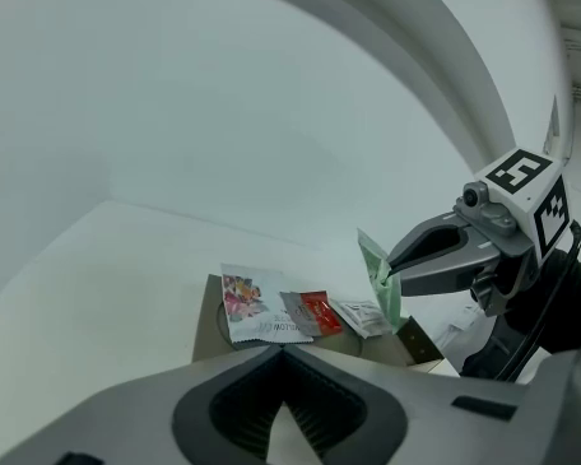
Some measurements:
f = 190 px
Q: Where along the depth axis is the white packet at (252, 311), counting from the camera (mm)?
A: 166 mm.
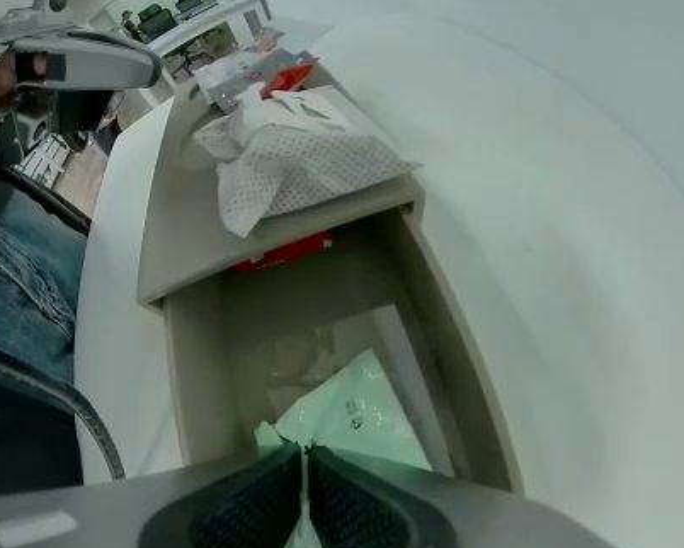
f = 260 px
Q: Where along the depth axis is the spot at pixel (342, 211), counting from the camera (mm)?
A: 83 mm.
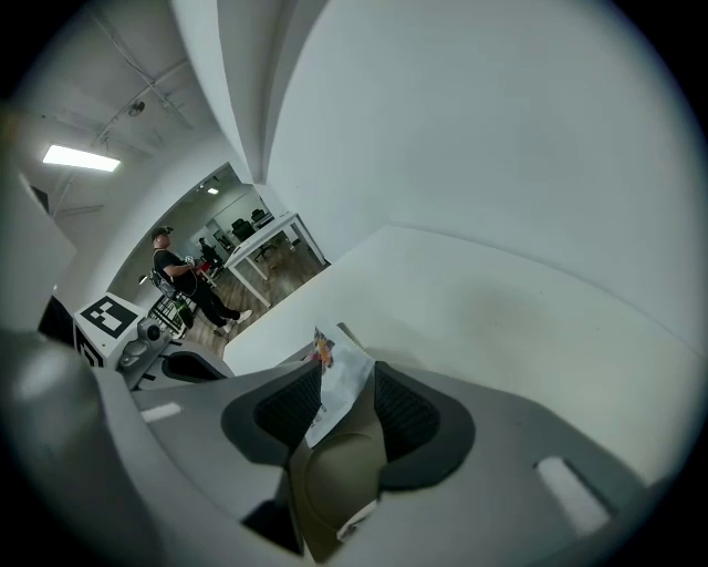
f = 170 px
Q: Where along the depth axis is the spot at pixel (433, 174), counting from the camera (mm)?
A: 274 mm.
